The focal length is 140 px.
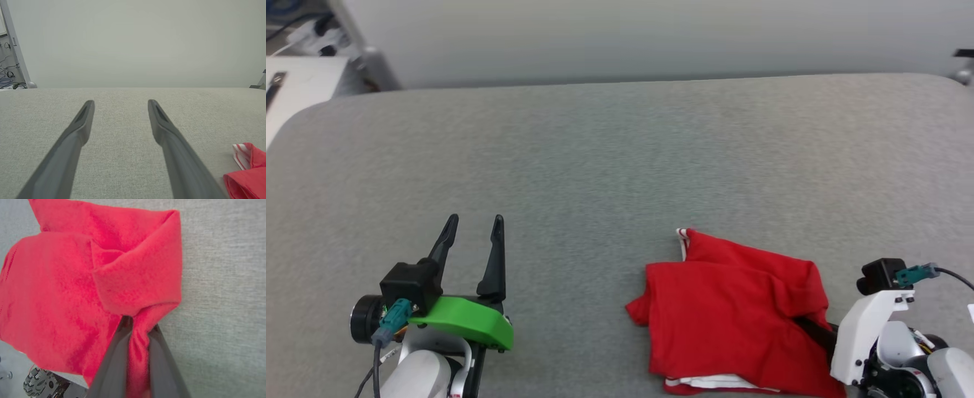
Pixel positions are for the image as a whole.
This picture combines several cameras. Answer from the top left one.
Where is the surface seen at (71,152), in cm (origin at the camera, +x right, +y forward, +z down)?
(-3.0, 6.4, 2.6)

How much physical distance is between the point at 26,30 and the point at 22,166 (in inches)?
21.82

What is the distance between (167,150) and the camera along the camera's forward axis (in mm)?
77

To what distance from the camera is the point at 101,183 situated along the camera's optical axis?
0.641 ft

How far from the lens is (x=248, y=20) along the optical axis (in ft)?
1.88

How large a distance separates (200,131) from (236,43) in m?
0.55

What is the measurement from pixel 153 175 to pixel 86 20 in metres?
0.55

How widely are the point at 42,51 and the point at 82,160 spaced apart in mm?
553

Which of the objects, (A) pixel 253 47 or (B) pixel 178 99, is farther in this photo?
(A) pixel 253 47

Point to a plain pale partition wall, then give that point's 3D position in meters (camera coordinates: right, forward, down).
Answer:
(133, 41), at (-0.001, 0.567, -0.246)

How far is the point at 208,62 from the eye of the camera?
66.7cm

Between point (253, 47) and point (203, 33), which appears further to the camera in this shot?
point (253, 47)

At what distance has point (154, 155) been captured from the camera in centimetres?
24.5

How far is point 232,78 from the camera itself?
0.74 meters

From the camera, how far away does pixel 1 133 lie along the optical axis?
23.1 centimetres

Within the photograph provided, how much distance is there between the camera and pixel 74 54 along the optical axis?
1.862 ft

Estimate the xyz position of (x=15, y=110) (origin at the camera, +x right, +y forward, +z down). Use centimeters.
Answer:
(-28.5, 29.0, 2.7)

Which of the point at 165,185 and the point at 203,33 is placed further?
the point at 203,33
